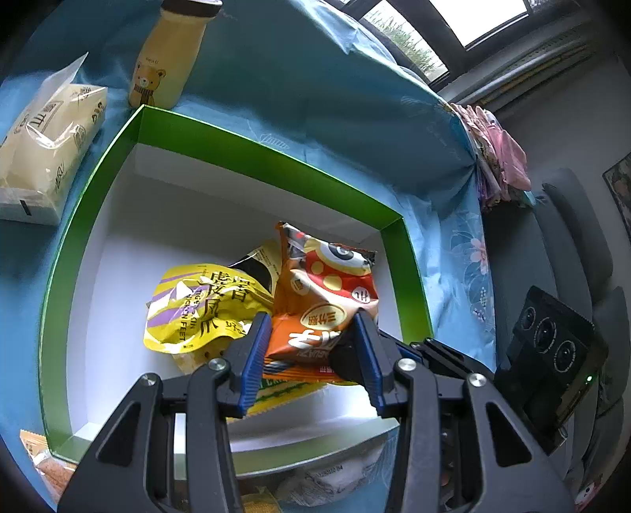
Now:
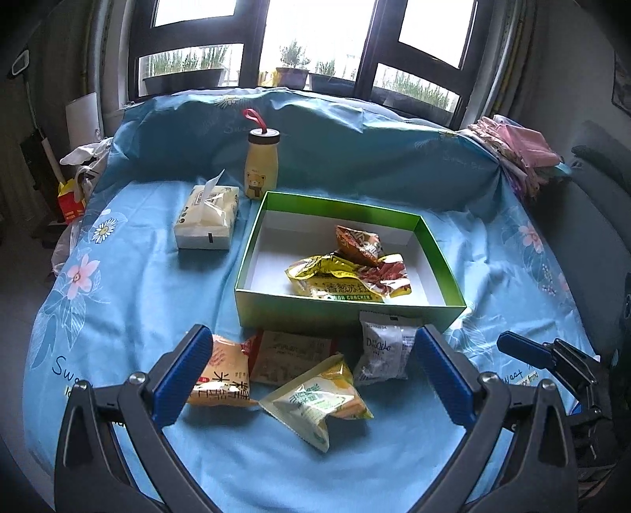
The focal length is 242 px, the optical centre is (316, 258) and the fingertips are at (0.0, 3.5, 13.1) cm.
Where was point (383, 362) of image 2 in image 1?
[328, 501]
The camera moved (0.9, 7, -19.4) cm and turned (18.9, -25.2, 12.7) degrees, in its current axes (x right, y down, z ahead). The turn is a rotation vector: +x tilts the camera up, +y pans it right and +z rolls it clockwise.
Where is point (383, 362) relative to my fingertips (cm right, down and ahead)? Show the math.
Match in image 1: (328, 501)
Lens distortion: too large to triangulate
Depth by eye ~ 21.9 cm
Right of the camera ~ 6.6 cm
Down from the camera ~ 10.4 cm
From the fingertips = (right, down, depth) - fingertips = (6.6, 10.4, 21.9) - (0.0, 3.5, 13.1) = (6.6, 6.9, 8.8) cm
Between the fingers? no
